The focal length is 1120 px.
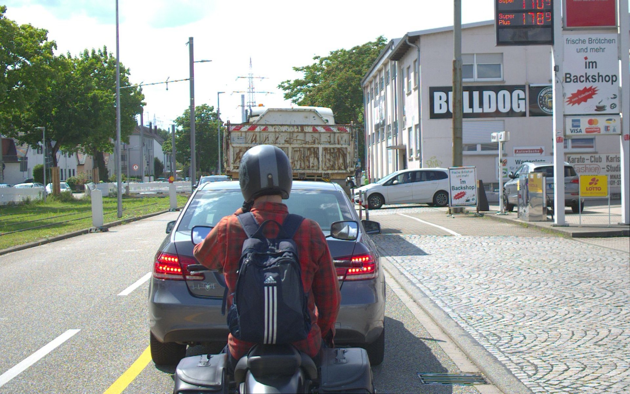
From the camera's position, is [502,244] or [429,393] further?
[502,244]

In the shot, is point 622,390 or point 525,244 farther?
point 525,244

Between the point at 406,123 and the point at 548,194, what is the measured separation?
35707mm

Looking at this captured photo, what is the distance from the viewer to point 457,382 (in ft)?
28.0

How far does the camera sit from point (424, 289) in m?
14.7

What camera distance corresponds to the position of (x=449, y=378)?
8.65 meters

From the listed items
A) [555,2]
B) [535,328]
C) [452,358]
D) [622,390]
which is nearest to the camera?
[622,390]

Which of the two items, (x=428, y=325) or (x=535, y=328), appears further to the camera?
(x=428, y=325)

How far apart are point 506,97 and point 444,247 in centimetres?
2874

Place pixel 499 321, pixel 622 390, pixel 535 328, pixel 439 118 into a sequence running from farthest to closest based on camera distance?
pixel 439 118 → pixel 499 321 → pixel 535 328 → pixel 622 390

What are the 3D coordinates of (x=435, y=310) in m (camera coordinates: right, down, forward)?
(1.37, 1.30, 12.51)

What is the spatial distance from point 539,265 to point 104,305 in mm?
7165

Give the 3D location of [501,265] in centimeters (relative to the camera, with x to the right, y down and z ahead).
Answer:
(296, 112, 1761)

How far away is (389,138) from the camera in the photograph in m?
76.6

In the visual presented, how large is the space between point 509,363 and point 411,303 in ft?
14.9

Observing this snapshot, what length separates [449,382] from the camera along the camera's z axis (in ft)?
28.0

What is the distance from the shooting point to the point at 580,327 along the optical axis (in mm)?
10589

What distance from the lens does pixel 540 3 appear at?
25466mm

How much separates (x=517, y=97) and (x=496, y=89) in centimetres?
98

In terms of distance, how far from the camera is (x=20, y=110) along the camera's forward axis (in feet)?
209

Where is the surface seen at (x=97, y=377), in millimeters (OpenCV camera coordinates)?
(-1624, 1385, 8487)

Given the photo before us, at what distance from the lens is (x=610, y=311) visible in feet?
38.3

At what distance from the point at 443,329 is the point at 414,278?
497cm
